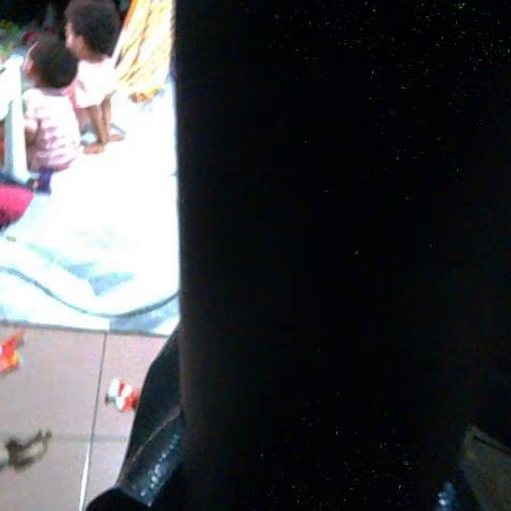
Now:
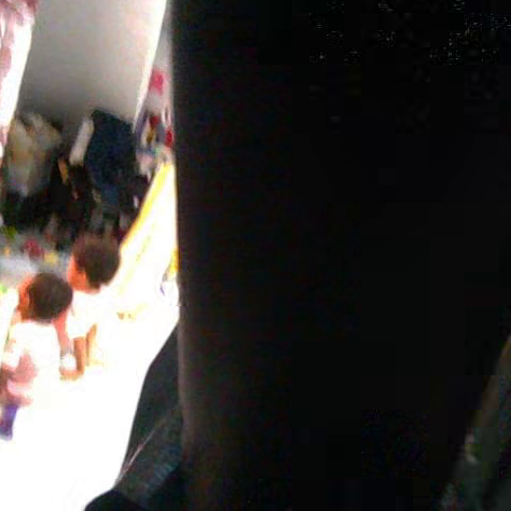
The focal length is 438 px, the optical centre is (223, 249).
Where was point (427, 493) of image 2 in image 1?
on the gripper
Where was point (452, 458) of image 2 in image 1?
on the gripper
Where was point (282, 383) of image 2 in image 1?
on the gripper
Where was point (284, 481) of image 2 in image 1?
out of view
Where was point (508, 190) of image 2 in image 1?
on the gripper
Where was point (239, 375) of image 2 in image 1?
on the gripper
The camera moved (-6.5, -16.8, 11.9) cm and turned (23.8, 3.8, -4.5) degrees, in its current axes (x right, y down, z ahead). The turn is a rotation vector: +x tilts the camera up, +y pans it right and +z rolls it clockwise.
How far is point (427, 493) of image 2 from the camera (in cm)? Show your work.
In image 1: it moves with the camera, so can't triangulate
Estimated depth ~ 6.5 cm
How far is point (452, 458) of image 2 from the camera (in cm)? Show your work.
In image 1: it moves with the camera, so can't triangulate
Estimated depth ~ 6.3 cm
